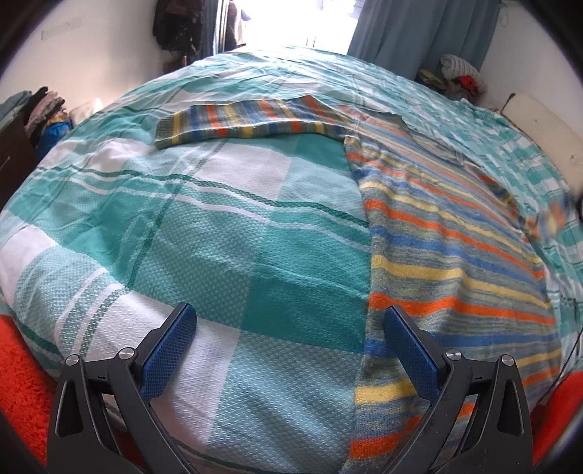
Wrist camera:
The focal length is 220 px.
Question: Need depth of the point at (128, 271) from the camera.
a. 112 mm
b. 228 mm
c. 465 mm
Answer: a

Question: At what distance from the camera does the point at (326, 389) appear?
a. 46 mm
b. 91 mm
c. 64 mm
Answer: b

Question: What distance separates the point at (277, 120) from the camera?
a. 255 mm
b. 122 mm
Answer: a

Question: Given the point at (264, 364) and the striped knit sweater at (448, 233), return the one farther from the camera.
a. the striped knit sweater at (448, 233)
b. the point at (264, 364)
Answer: a

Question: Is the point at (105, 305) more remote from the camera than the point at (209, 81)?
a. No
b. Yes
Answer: a

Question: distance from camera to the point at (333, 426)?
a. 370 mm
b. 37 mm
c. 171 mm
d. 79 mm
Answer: d

